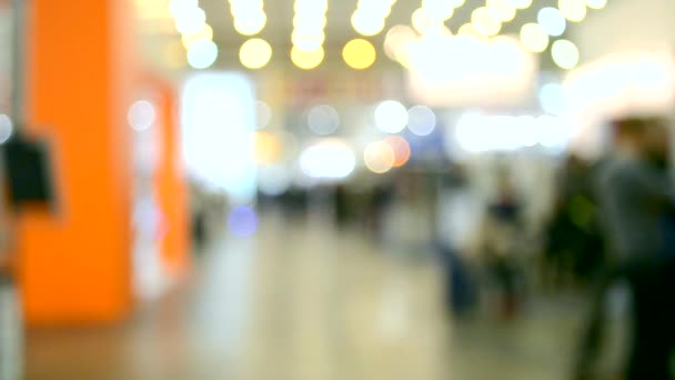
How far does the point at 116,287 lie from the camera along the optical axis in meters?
7.24

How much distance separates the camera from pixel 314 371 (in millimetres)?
4984

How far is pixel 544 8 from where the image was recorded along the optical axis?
0.76 m

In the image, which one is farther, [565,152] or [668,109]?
[565,152]

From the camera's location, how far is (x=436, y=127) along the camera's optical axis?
1425cm

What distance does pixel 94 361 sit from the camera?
527cm

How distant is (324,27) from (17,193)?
2287 millimetres

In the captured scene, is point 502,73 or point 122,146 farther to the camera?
point 122,146

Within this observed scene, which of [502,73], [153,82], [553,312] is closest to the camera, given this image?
[502,73]

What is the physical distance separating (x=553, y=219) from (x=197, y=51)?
691cm

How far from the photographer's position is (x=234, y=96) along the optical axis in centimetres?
1123

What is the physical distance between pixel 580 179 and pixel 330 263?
518 cm

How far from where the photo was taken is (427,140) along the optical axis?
48.9 ft

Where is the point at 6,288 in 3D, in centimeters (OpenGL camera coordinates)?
(-135, -40, -343)

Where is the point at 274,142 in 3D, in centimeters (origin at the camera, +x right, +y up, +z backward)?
(-236, 177, -3167)

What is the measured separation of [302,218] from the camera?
28.6 meters

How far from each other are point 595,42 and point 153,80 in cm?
929

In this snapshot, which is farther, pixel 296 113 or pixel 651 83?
pixel 296 113

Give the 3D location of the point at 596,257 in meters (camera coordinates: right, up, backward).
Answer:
(2.15, -0.56, -6.97)

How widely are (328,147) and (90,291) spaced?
24451 mm

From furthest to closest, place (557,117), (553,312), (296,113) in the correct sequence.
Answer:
(296,113), (553,312), (557,117)

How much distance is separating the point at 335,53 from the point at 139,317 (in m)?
6.41

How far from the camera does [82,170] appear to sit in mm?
7164
